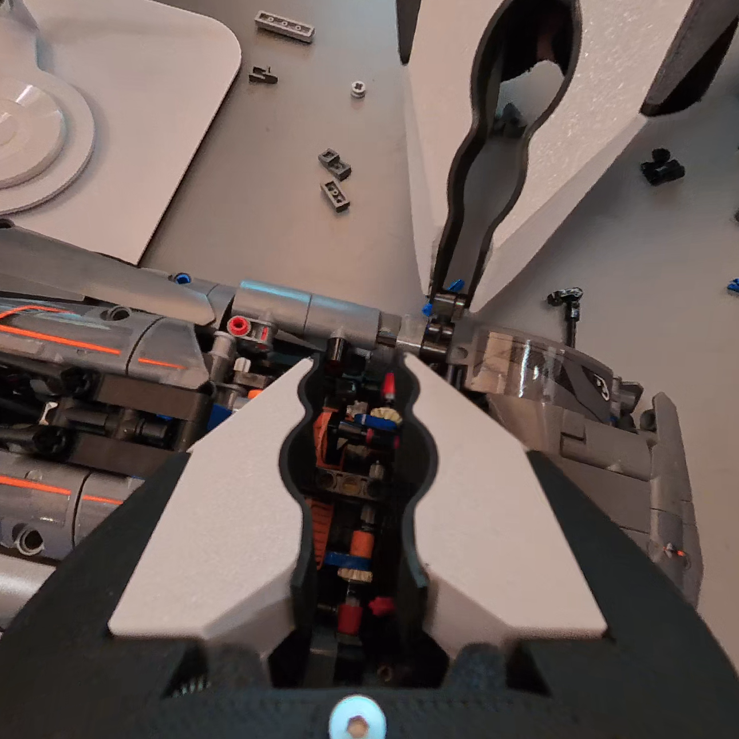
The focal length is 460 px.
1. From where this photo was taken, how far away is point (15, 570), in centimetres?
11.2 cm
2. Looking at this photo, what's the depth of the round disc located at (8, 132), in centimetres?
22.1 cm
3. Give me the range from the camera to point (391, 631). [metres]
0.128 m
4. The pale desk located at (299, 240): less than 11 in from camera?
Yes
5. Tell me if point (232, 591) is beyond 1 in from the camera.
Yes
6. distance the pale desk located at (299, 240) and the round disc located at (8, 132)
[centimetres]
14.2 cm
